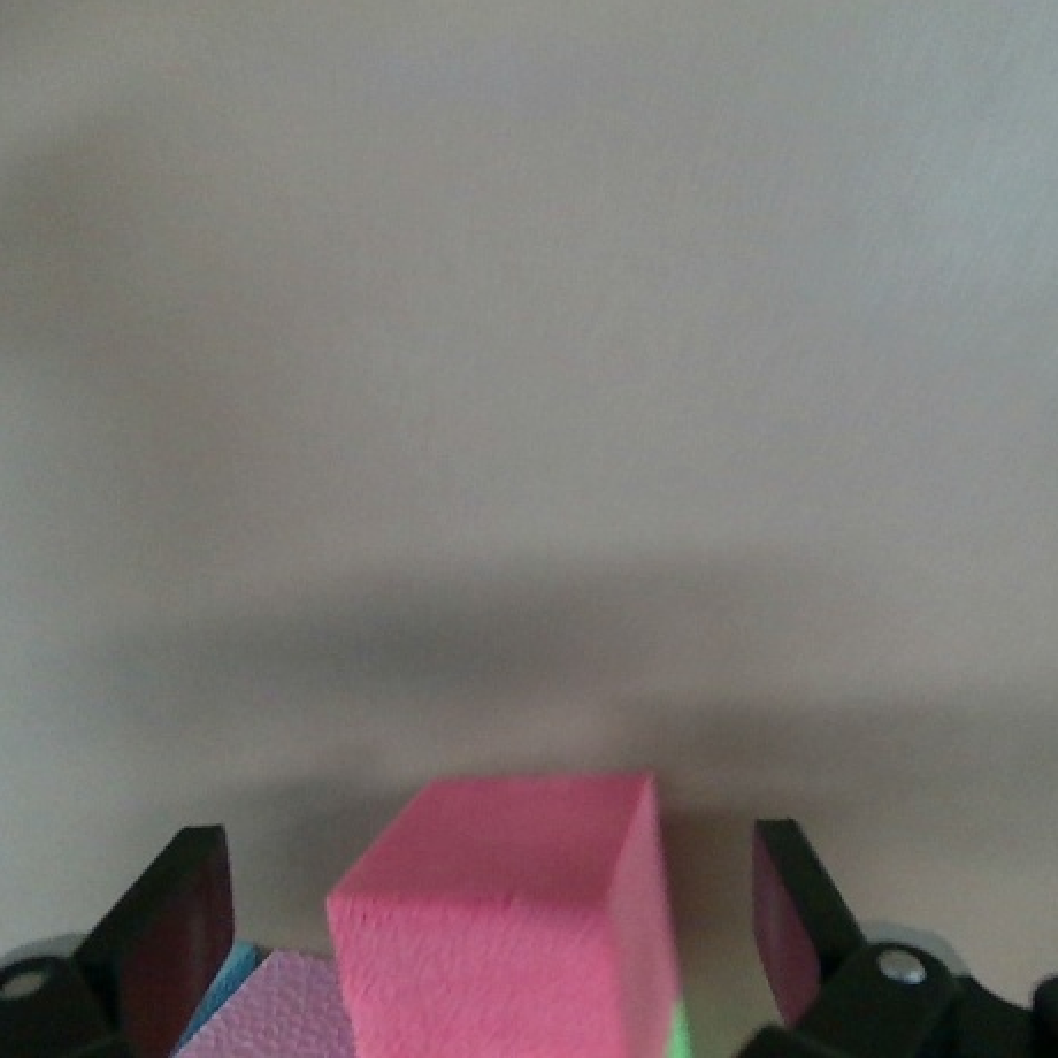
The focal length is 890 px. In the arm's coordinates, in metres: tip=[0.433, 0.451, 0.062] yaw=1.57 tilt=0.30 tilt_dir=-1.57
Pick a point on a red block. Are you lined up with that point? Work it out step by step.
Red block: pixel (502, 921)
Spot straight below the gripper: (581, 718)
Gap right in the image: about 0.001 m
Gap up in the image: about -0.018 m
Image right, in the arm's axes = (cos(yaw), sin(yaw)) = (cos(1.57), sin(1.57)) = (0.001, 1.000)
Image up, in the arm's axes = (-sin(yaw), cos(yaw)) = (-1.000, 0.001)
Move = gap right * image right + gap up * image up = 0.001 * (0.001, 1.000) + (-0.018) * (-1.000, 0.001) = (0.018, 0.001) m
New position = tip + move = (0.433, 0.451) + (0.018, 0.001) = (0.451, 0.452) m
Distance to move = sqrt(0.018^2 + 0.001^2) = 0.018 m
Lined up (within 0.02 m)? 0.018 < 0.02, so yes
